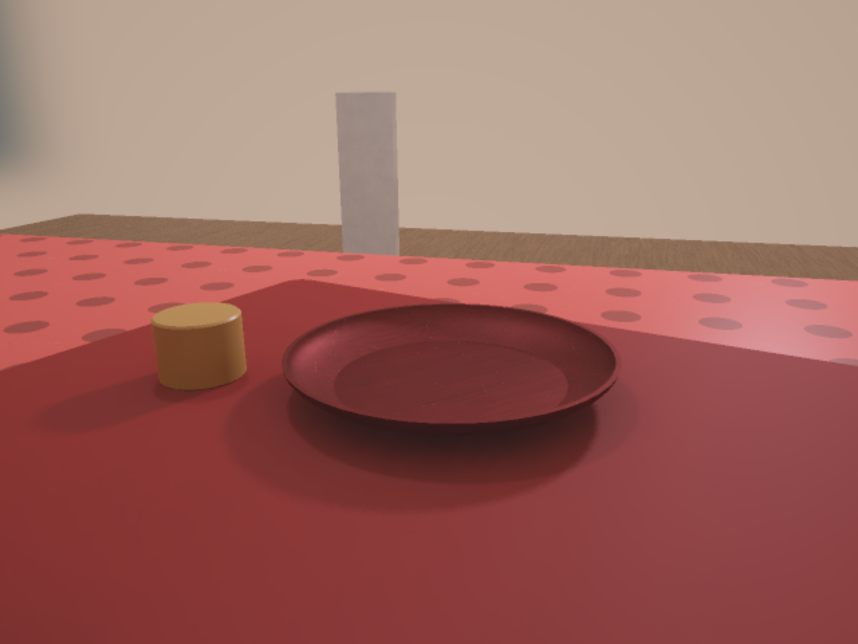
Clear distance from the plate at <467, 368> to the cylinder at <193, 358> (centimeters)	2.4
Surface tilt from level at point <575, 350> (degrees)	31
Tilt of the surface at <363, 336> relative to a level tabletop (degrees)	30
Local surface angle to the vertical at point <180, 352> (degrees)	0
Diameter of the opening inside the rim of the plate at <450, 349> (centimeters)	14.1
